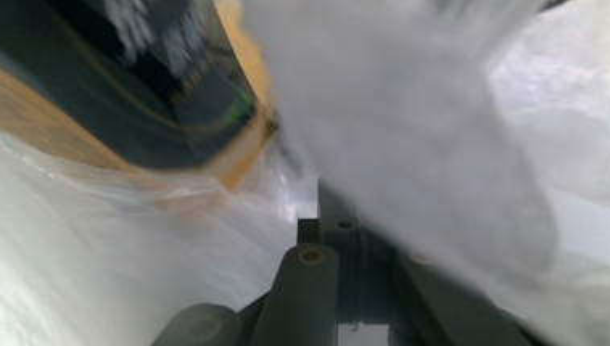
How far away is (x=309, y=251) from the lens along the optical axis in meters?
0.073

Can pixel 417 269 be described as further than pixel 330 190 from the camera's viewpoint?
No

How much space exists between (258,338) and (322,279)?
1.8 centimetres

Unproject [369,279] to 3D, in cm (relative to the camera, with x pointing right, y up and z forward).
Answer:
(1.5, -2.4, 7.8)

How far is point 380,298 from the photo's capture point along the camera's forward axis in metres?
0.078

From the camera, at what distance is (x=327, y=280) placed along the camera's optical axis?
6.4cm

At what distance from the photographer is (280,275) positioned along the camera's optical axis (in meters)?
0.065

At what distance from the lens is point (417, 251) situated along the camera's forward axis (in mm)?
73

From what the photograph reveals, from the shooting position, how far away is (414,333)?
0.064 metres

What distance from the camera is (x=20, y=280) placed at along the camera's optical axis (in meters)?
0.095

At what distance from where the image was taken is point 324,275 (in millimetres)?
65

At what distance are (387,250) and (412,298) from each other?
0.059ft

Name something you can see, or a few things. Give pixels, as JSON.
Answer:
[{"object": "bag", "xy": [425, 147]}]

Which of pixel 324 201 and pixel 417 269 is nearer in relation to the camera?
pixel 417 269

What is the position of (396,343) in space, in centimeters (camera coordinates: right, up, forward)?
(1.9, -3.5, 7.0)
